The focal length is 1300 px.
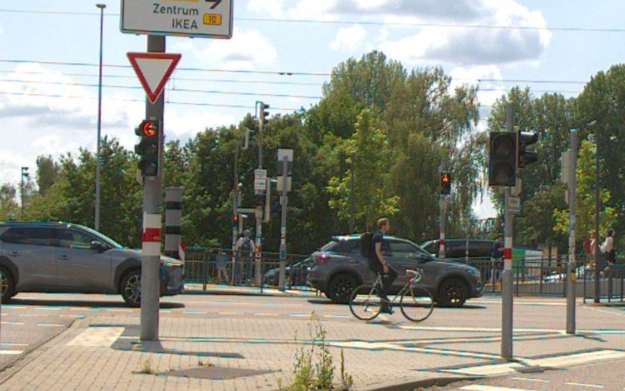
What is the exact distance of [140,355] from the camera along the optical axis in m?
16.1

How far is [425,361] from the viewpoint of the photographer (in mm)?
17669

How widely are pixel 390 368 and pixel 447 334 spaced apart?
246 inches

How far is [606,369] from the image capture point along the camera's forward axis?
17.2m

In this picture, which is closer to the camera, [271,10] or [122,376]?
[122,376]

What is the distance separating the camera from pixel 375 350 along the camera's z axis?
19.2m

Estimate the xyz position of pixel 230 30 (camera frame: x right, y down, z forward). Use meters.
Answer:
(-1.22, -2.37, 19.95)

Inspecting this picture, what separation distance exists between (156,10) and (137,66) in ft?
2.76

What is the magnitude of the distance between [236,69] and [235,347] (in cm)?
404

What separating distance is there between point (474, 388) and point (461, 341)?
7.00 meters

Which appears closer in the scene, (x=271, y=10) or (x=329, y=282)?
(x=271, y=10)

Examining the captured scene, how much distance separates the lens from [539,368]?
1728 centimetres

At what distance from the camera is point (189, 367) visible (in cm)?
1485

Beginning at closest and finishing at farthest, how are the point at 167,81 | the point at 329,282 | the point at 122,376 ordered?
the point at 122,376 < the point at 167,81 < the point at 329,282

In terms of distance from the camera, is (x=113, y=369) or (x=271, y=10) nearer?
(x=113, y=369)

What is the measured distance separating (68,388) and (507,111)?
8.41m

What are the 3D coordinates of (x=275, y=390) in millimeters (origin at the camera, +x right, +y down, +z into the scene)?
(-358, 1826, 12830)

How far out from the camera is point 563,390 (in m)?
14.5

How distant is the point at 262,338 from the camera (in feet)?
67.8

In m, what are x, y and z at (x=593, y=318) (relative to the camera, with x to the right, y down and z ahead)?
(6.11, 2.56, 27.94)

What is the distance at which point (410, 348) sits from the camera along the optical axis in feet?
64.2

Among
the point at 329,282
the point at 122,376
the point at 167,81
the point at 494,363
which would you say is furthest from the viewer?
the point at 329,282

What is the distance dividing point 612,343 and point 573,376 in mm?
5470
